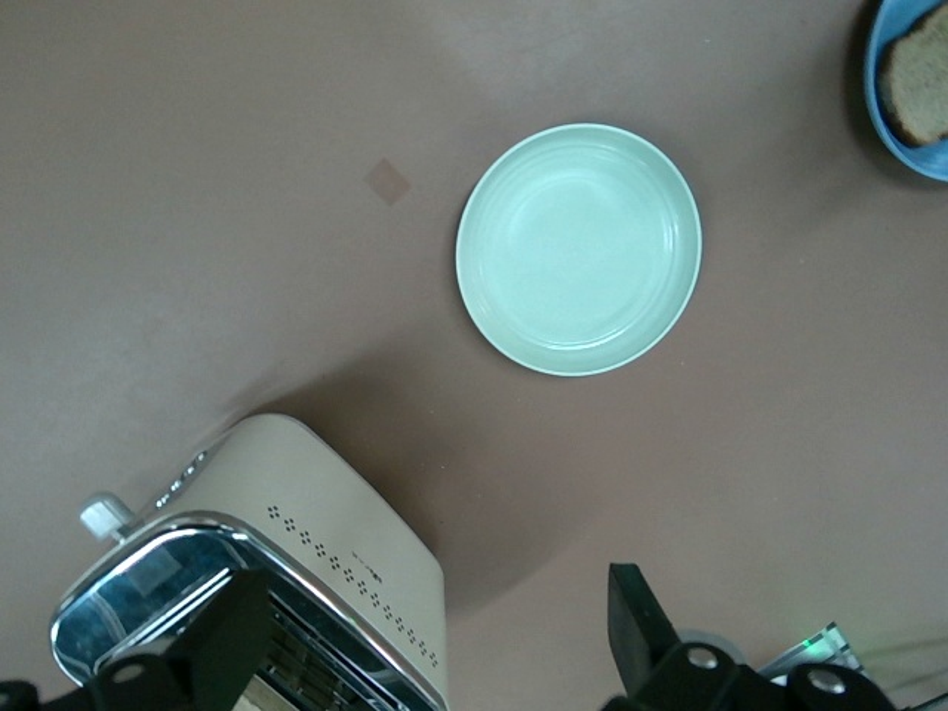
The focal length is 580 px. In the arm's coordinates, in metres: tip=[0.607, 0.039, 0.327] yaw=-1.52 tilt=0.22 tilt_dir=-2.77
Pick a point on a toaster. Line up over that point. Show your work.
Toaster: pixel (268, 502)
Going straight down, the gripper lands at: (436, 319)
Gap right in the image ≈ -0.110 m
Gap up in the image ≈ -0.082 m
Image right, in the arm's axes = (cos(yaw), sin(yaw)) = (cos(-1.52), sin(-1.52)) = (0.051, -0.999)
Image up, in the arm's axes = (-sin(yaw), cos(yaw)) = (0.999, 0.051)
Move = gap right · image right + gap up · image up = -0.110 · (0.051, -0.999) + (-0.082) · (0.999, 0.051) = (-0.088, 0.106) m
Target = tip + move = (0.607, 0.039) + (-0.088, 0.106) = (0.519, 0.145) m
Distance to move = √((-0.088)² + 0.106²) = 0.138 m
Already lined up (within 0.02 m)? 0.138 ≥ 0.02, so no
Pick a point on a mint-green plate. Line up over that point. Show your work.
Mint-green plate: pixel (581, 230)
Going straight down, the gripper lands at: (436, 319)
Gap right in the image ≈ 0.122 m
Gap up in the image ≈ 0.071 m
Image right, in the arm's axes = (cos(yaw), sin(yaw)) = (cos(-1.52), sin(-1.52)) = (0.051, -0.999)
Image up, in the arm's axes = (-sin(yaw), cos(yaw)) = (0.999, 0.051)
Move = gap right · image right + gap up · image up = 0.122 · (0.051, -0.999) + 0.071 · (0.999, 0.051) = (0.077, -0.118) m
Target = tip + move = (0.607, 0.039) + (0.077, -0.118) = (0.684, -0.079) m
Distance to move = √(0.077² + (-0.118)²) = 0.141 m
Already lined up (within 0.02 m)? 0.141 ≥ 0.02, so no
